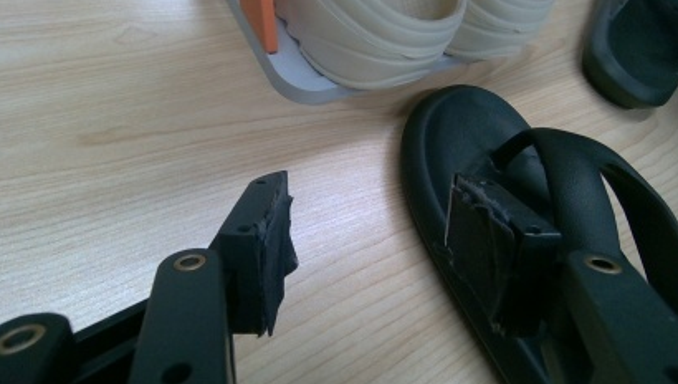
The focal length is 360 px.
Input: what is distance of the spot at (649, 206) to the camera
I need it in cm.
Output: 18.6 centimetres
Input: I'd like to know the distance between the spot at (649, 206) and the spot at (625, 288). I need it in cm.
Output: 16.5 centimetres
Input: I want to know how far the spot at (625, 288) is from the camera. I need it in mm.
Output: 63 millimetres
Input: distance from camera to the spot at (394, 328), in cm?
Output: 17.1 centimetres
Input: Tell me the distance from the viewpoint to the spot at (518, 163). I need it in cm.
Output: 21.7 centimetres
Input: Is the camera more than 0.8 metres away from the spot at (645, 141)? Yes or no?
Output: no
